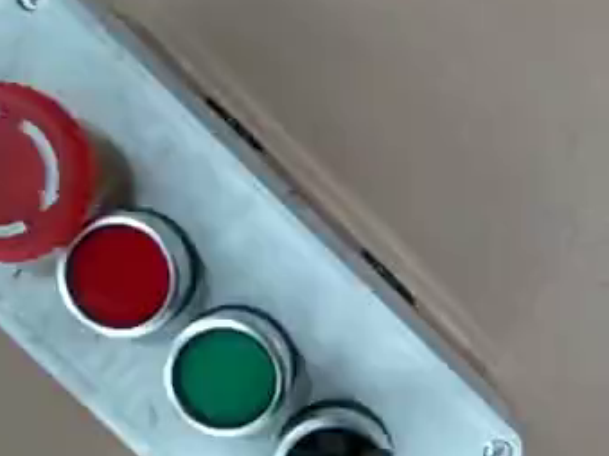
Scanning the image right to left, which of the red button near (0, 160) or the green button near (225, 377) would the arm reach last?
the red button

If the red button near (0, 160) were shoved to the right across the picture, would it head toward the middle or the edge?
the middle

